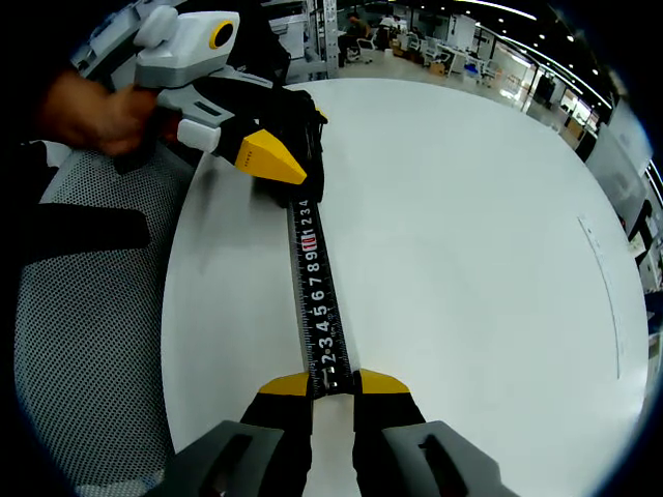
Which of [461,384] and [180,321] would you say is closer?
[461,384]

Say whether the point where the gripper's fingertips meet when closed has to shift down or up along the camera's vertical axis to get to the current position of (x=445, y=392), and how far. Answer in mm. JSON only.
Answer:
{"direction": "down", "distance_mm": 26}

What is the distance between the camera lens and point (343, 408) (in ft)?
0.38

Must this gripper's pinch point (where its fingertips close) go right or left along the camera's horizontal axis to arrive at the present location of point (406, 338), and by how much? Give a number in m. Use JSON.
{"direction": "right", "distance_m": 0.045}

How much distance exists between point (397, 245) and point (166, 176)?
10.94 inches

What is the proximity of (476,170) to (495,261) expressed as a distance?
4.80 inches

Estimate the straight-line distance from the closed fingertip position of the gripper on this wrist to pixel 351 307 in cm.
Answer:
3.9

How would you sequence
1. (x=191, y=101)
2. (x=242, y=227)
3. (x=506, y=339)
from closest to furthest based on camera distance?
(x=191, y=101), (x=506, y=339), (x=242, y=227)

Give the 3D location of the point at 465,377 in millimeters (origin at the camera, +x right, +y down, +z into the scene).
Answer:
(93, 80, 119)

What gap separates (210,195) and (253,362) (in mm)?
175

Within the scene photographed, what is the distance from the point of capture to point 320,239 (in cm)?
14.4

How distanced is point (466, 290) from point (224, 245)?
0.659 feet

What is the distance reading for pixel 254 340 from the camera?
13.8 cm

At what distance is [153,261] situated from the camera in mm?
172

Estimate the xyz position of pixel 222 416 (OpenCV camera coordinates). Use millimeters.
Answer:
(-79, 109, 113)

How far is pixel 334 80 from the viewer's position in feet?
1.14

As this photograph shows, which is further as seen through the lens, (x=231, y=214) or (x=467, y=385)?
(x=231, y=214)

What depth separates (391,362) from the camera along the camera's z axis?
12.9cm

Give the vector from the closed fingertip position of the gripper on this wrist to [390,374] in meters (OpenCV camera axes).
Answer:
(0.032, 0.010, 0.000)

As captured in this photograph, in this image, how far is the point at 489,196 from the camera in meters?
0.19

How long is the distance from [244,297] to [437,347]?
14.2cm

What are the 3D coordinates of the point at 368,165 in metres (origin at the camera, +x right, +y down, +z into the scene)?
(0.035, -0.099, 0.204)

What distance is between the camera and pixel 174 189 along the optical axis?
21.1 cm

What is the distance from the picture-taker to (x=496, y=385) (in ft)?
0.37

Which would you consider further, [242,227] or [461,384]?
[242,227]

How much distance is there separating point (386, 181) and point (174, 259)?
0.709ft

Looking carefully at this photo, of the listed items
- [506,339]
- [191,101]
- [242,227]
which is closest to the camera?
[191,101]
